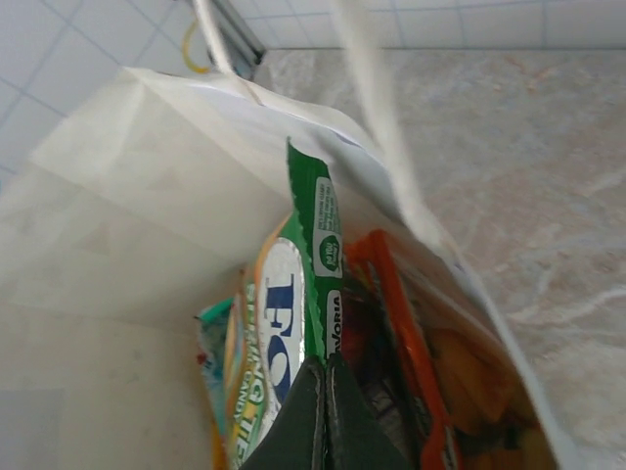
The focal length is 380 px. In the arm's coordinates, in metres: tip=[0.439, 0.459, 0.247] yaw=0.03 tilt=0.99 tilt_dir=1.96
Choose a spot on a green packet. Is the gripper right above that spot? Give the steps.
Green packet: pixel (286, 312)
Spot straight below the gripper: (471, 404)
Error right in the image ~ -0.014 m
Error up in the image ~ 0.018 m
Image right, in the arm's axes = (cos(yaw), sin(yaw)) = (cos(0.03), sin(0.03)) = (1.000, 0.030)
Image up, in the arm's axes = (-sin(yaw), cos(yaw)) = (-0.030, 1.000)
Move = error right * image right + error up * image up = -0.014 * (1.000, 0.030) + 0.018 * (-0.030, 1.000) = (-0.015, 0.018) m
New position = tip + move = (0.439, 0.459) + (-0.015, 0.018) = (0.424, 0.477) m
Distance to move = sqrt((-0.015)**2 + 0.018**2) = 0.023 m
Lined up (within 0.02 m)? 0.023 >= 0.02, so no
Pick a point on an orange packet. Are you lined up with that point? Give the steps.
Orange packet: pixel (370, 259)
Spot straight below the gripper: (471, 404)
Error right in the image ~ -0.011 m
Error up in the image ~ 0.057 m
Image right, in the arm's axes = (cos(yaw), sin(yaw)) = (cos(0.03), sin(0.03)) = (1.000, 0.030)
Image up, in the arm's axes = (-sin(yaw), cos(yaw)) = (-0.030, 1.000)
Move = error right * image right + error up * image up = -0.011 * (1.000, 0.030) + 0.057 * (-0.030, 1.000) = (-0.013, 0.057) m
New position = tip + move = (0.439, 0.459) + (-0.013, 0.057) = (0.426, 0.516) m
Distance to move = sqrt((-0.013)**2 + 0.057**2) = 0.058 m
Lined up (within 0.02 m)? 0.058 >= 0.02, so no
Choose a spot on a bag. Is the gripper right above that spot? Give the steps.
Bag: pixel (110, 323)
Spot straight below the gripper: (471, 404)
Error right in the image ~ -0.155 m
Error up in the image ~ 0.037 m
Image right, in the arm's axes = (cos(yaw), sin(yaw)) = (cos(0.03), sin(0.03)) = (1.000, 0.030)
Image up, in the arm's axes = (-sin(yaw), cos(yaw)) = (-0.030, 1.000)
Move = error right * image right + error up * image up = -0.155 * (1.000, 0.030) + 0.037 * (-0.030, 1.000) = (-0.156, 0.032) m
New position = tip + move = (0.439, 0.459) + (-0.156, 0.032) = (0.283, 0.491) m
Distance to move = sqrt((-0.156)**2 + 0.032**2) = 0.159 m
Lined up (within 0.02 m)? 0.159 >= 0.02, so no
